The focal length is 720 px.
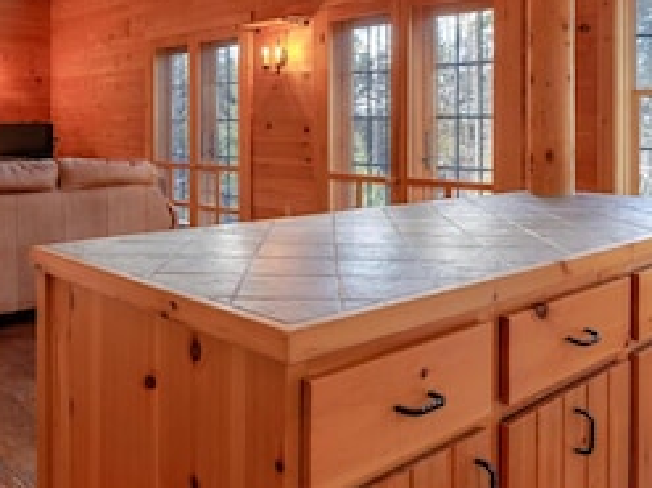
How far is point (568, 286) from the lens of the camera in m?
1.48

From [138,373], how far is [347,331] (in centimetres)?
42

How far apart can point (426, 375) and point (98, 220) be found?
3555 millimetres

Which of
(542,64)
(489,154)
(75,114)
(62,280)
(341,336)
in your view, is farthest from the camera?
(75,114)

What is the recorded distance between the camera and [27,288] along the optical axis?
4.16 m

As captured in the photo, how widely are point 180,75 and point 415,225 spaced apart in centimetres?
511

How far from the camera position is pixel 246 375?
3.39ft

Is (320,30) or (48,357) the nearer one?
(48,357)

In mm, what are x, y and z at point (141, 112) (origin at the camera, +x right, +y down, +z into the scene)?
(-1814, -1309, 6824)

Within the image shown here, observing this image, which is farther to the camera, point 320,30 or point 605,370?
point 320,30

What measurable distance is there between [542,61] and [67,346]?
2.07 metres

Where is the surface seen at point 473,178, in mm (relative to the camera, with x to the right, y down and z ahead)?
(882, -423, 4362)

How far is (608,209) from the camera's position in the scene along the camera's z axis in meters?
2.28

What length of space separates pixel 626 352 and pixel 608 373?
11 cm

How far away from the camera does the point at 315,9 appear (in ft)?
16.3

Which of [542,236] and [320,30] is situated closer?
[542,236]

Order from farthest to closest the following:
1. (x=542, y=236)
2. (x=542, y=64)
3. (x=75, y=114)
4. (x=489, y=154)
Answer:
1. (x=75, y=114)
2. (x=489, y=154)
3. (x=542, y=64)
4. (x=542, y=236)

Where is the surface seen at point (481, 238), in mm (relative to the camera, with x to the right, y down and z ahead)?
(355, -24, 1690)

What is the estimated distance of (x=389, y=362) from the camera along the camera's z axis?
1099 millimetres

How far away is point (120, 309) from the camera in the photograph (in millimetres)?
1262

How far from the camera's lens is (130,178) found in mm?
4457

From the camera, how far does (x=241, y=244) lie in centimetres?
155

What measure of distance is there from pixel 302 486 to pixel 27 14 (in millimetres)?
8386
